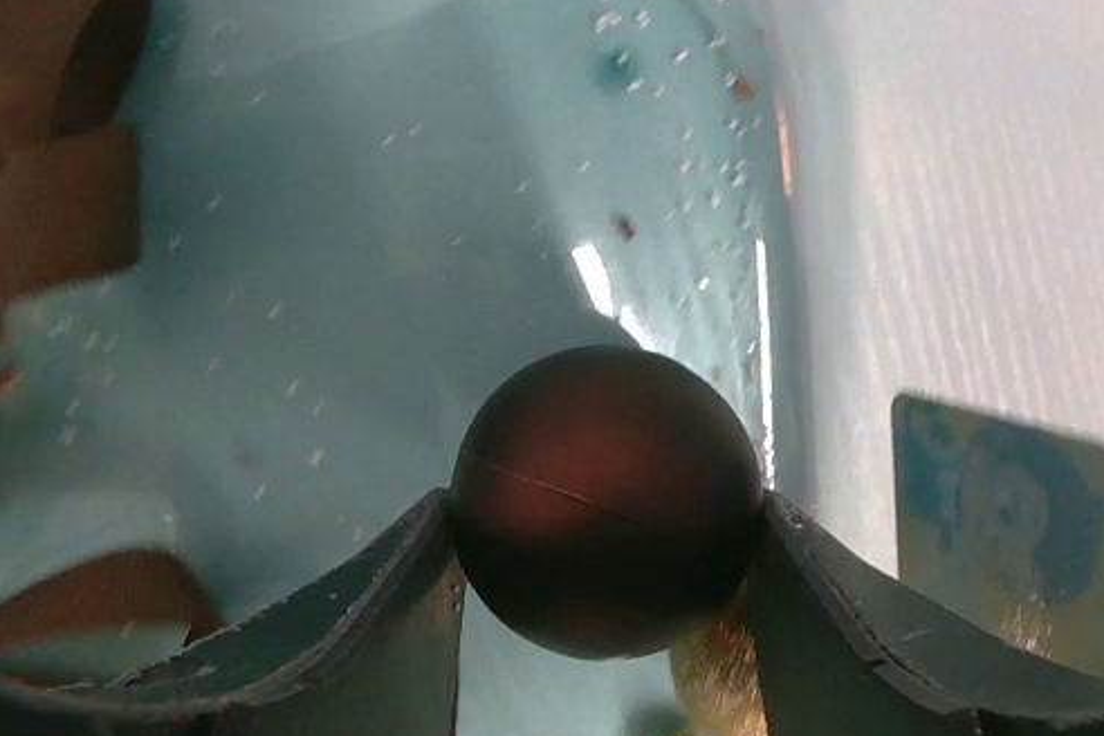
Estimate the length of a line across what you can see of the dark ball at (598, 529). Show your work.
True size ~ 4.6 cm
Opposite edges: (568, 653), (644, 350)
Size in the image = sqrt((644 - 568)**2 + (653 - 350)**2) = 312 px
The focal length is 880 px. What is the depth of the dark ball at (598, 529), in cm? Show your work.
Distance = focal length * true size / size in the image = 880 * 4.6 / 312 = 13.0 cm
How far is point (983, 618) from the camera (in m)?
0.145
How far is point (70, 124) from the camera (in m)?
0.130
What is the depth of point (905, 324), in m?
0.157
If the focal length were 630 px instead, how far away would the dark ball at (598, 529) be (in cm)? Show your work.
Distance = focal length * true size / size in the image = 630 * 4.6 / 312 = 9.3 cm
